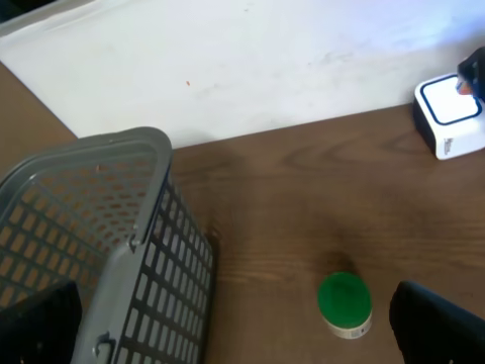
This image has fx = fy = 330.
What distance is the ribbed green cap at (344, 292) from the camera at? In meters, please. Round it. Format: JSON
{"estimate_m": 0.42}
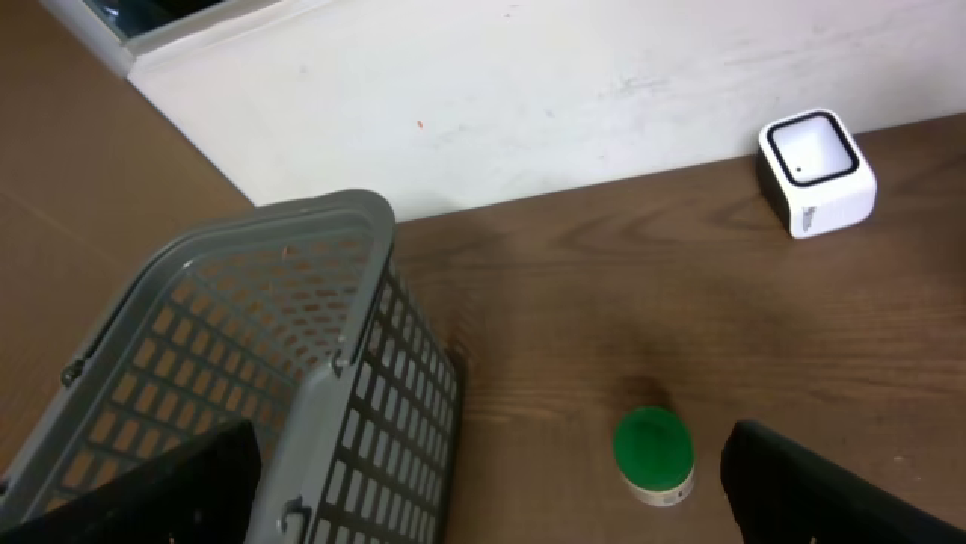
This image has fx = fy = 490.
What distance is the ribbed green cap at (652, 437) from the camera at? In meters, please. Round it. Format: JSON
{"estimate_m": 0.41}
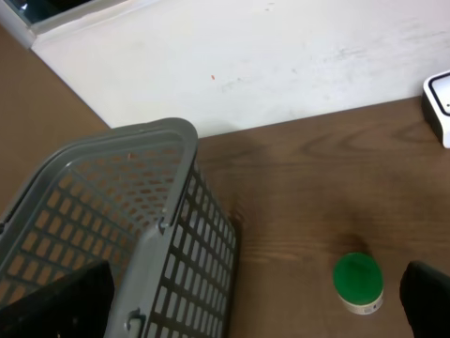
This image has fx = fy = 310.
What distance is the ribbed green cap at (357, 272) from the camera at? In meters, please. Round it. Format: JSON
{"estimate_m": 0.41}
